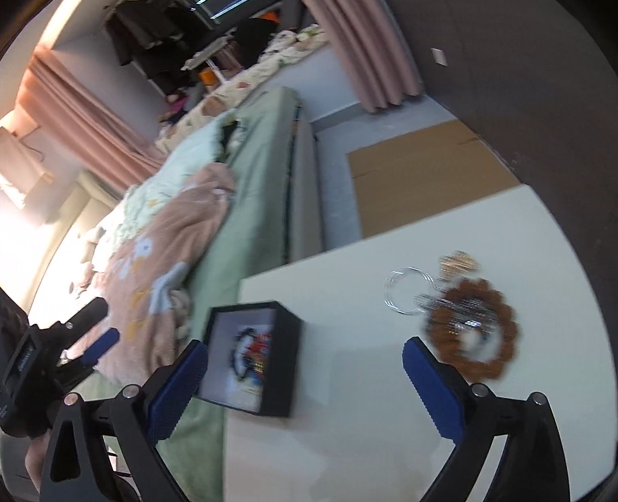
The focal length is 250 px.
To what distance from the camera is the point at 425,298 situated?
22.8cm

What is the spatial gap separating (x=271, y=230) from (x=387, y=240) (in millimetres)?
311

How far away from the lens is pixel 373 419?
0.600ft

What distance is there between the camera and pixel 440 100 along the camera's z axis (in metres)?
1.12

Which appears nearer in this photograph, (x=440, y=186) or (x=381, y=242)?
(x=381, y=242)

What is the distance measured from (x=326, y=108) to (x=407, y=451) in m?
1.78

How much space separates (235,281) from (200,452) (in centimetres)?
28.6

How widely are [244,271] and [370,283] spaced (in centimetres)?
23.3

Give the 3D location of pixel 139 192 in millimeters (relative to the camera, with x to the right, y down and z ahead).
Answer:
(-890, -325, 1053)

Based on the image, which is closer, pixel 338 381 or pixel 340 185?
pixel 338 381

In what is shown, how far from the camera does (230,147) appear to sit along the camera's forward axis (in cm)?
81.3

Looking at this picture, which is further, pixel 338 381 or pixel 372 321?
pixel 372 321

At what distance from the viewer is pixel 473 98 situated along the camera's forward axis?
28.90 inches

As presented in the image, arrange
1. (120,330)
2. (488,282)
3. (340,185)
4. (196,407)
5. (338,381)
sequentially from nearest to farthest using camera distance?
(488,282)
(338,381)
(196,407)
(120,330)
(340,185)

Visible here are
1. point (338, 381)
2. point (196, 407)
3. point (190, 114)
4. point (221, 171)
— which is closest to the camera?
point (338, 381)

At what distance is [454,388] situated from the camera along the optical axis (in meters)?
0.06

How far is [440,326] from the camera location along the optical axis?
0.19 metres

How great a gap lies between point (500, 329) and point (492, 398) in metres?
0.16

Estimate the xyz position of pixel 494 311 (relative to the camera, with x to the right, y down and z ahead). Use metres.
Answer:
(0.168, 0.051, 0.171)

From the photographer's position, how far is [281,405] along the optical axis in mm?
209

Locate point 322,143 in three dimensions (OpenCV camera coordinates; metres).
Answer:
(0.091, -0.701, 1.501)

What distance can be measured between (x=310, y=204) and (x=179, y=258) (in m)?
0.51

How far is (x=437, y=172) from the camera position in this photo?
2.944 feet
